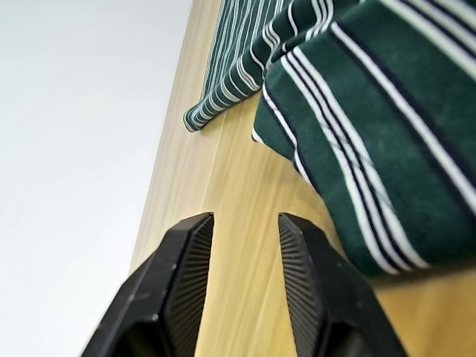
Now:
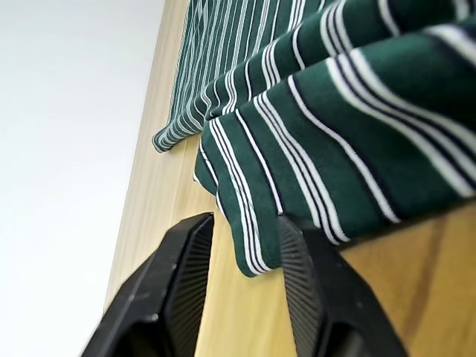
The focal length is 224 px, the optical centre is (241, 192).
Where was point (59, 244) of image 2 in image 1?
[74, 224]
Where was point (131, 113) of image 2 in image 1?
[151, 91]
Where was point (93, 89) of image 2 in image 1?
[113, 63]
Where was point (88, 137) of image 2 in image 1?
[107, 115]
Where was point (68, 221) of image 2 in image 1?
[83, 201]
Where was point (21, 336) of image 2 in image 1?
[33, 315]
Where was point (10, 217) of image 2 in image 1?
[25, 193]
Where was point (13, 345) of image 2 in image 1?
[24, 324]
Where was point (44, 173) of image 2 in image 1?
[61, 150]
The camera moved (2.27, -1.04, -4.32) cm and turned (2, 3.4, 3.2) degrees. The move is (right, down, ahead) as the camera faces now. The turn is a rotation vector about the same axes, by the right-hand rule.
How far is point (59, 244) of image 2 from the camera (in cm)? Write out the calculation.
Same point in image 1: (74, 224)
Lens distortion: small
Corrected for the turn = (74, 224) rotated by (-2, -3.4, -3.2) degrees = (54, 244)
Disparity in x = 54 - 59 = -5 px, too small to triangulate
Depth ≈ 56.2 cm
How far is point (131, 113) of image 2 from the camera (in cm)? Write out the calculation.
Same point in image 1: (151, 91)
Lens distortion: small
Corrected for the turn = (151, 91) rotated by (-2, -3.4, -3.2) degrees = (131, 103)
Disparity in y = 103 - 113 = -10 px
Pixels from centre = 103 - 192 = -89 px
Depth = (focal length · move down - pixels from centre · move ahead) / disparity = (224 · (-1.04) - (-89) · (-4.32)) / (-10) = (-232.96 - 384.48) / (-10) = -617.44 / (-10) = 61.7 cm
